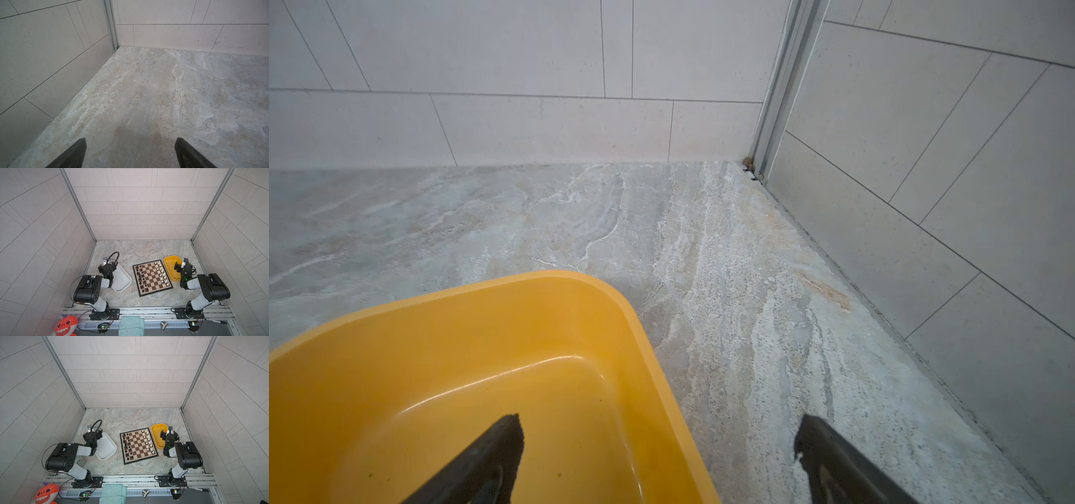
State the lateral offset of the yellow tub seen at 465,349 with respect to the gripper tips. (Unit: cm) 10.9 cm left
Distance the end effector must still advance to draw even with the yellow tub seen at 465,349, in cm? 6.7 cm
